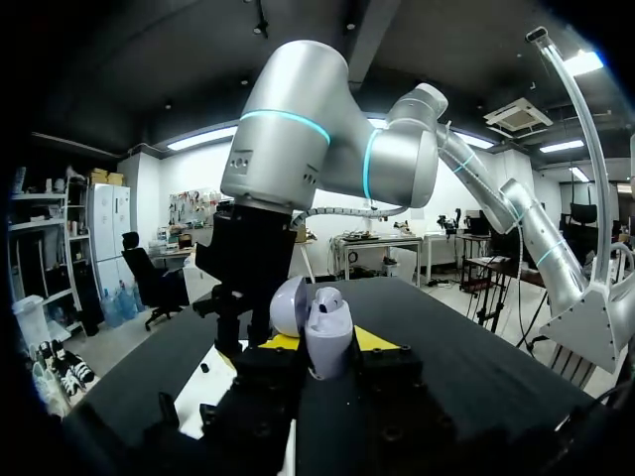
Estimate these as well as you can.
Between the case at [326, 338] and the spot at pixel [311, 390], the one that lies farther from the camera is the spot at pixel [311, 390].
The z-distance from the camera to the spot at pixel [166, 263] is 284 cm.
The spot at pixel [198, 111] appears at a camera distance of 231 cm.
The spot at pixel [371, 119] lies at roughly 263 cm from the camera.
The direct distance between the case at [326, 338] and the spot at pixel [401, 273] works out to 300 cm.
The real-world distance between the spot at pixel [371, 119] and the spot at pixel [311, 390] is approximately 325 cm.
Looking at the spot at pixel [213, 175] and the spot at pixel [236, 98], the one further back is the spot at pixel [213, 175].
